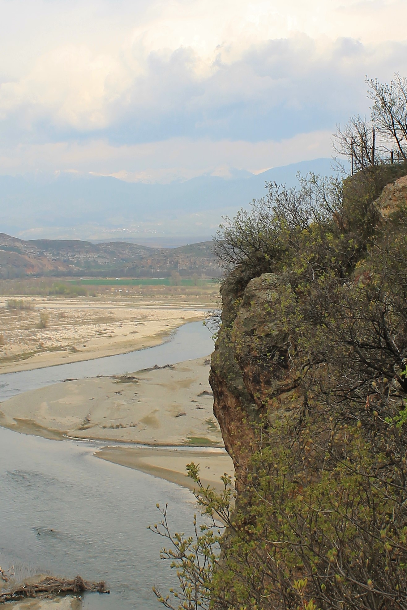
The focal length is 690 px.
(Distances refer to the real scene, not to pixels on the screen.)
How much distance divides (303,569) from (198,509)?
23.9m

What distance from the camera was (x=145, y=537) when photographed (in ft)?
91.6

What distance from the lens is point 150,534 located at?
2830 cm

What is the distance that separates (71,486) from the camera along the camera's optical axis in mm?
34348

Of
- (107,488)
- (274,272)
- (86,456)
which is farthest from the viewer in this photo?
(86,456)

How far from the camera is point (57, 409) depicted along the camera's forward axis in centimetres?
5056

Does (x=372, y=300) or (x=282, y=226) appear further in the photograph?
(x=282, y=226)

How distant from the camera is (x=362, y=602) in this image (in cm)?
616

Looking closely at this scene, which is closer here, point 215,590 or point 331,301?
point 215,590

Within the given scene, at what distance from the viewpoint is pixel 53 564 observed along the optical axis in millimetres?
25973

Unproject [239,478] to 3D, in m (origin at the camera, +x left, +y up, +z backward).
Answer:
(-0.99, -4.63, -18.41)

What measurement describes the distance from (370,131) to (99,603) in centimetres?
2047

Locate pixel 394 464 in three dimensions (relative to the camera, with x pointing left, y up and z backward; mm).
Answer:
(-2227, -1842, -7857)

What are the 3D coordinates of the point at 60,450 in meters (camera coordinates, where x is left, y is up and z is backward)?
(8.35, -8.55, -41.39)

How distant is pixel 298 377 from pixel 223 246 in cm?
808

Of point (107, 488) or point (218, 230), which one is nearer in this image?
point (218, 230)

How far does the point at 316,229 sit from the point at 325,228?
56 cm

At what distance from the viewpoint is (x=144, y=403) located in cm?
5049

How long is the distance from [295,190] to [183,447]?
21.8 metres

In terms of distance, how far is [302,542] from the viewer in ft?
21.5

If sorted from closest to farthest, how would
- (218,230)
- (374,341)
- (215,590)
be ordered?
1. (215,590)
2. (374,341)
3. (218,230)

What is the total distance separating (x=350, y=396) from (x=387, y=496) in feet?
10.1

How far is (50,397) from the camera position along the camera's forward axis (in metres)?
54.6
